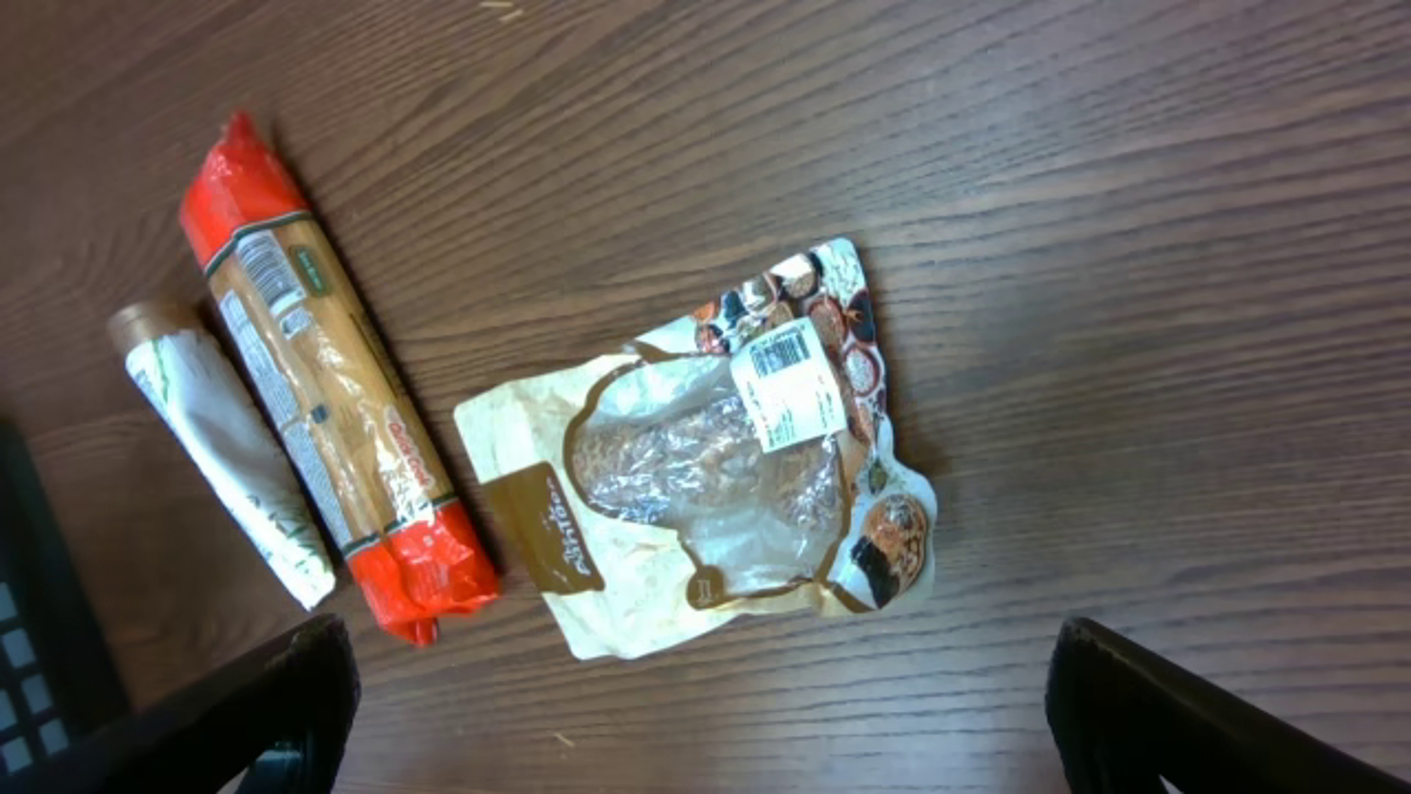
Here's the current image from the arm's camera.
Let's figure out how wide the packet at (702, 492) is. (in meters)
Something like 0.134 m.
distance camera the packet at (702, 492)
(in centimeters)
I'd say 32.2 cm.
